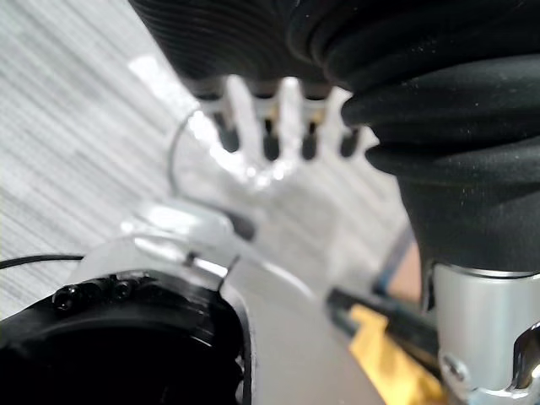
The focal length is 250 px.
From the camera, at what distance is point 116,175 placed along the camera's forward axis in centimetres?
48.8

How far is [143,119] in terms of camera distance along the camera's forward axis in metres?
0.508

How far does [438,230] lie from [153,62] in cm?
62.0

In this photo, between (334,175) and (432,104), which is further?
(334,175)

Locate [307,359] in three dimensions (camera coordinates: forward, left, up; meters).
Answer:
(0.105, -0.012, -0.061)

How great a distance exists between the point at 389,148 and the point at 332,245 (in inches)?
24.21

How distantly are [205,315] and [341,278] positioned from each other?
577 mm

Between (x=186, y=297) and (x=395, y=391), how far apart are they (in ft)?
1.705

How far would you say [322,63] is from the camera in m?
0.074

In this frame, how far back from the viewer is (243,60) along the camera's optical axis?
0.092 metres

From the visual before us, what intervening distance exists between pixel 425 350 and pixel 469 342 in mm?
417

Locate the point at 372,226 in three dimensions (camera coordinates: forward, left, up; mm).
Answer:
(712, -264, -46)

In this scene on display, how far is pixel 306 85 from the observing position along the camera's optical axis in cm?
12.1

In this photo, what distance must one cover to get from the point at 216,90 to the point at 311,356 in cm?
12.8

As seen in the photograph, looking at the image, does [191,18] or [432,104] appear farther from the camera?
[191,18]

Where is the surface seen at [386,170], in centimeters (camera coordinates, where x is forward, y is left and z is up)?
(7.2, -3.1, 1.1)

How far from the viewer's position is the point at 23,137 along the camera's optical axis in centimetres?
43.6

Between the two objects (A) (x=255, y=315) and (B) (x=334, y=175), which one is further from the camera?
(B) (x=334, y=175)

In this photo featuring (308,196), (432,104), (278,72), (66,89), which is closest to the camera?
(432,104)

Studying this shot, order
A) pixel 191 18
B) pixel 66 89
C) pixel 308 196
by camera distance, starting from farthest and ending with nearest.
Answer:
pixel 308 196, pixel 66 89, pixel 191 18

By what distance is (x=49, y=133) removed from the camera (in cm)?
45.0

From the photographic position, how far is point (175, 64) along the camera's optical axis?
0.096 m

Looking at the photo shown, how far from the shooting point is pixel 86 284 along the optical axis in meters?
0.143
